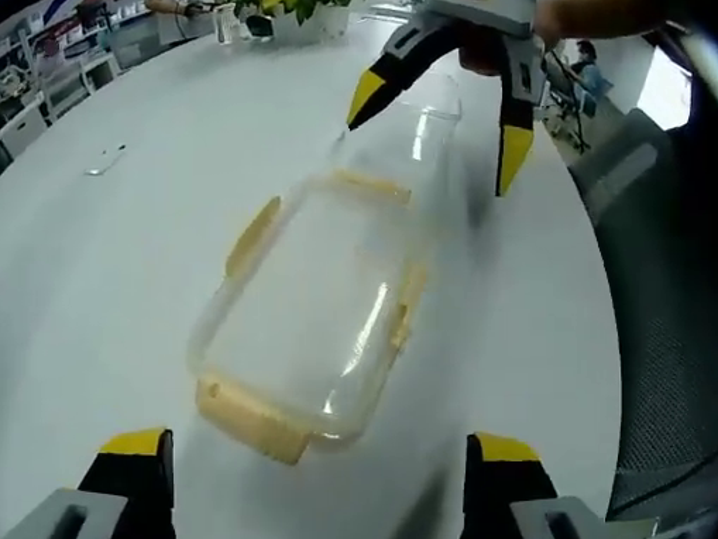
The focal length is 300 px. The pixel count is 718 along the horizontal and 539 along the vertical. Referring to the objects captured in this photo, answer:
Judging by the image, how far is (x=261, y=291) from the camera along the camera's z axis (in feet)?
0.581

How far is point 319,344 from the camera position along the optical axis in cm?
16.1

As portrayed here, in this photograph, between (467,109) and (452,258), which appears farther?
(467,109)

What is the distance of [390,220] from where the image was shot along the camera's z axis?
221 mm

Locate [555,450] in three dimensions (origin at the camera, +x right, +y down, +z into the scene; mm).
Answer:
(130, 109, 133)

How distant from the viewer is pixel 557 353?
17.3cm

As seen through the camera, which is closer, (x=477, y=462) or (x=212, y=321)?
(x=477, y=462)

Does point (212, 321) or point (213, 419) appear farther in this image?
point (212, 321)

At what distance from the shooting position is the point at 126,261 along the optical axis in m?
0.181

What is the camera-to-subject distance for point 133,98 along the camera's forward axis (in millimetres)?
410

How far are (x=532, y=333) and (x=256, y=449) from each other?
0.188 m

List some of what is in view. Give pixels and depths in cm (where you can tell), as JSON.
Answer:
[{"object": "white table", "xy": [59, 274]}, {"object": "lid", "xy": [419, 117], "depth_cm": 34.1}, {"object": "box", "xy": [308, 315], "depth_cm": 17.0}]

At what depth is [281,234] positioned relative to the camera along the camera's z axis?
20.4 centimetres

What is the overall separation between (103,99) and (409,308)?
0.856 metres

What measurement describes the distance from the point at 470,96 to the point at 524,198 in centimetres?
28.5

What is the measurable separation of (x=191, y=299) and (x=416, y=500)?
179 mm

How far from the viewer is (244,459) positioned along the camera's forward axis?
0.120 m

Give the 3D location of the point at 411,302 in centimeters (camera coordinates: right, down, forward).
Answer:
(3.2, 2.0, 17.8)
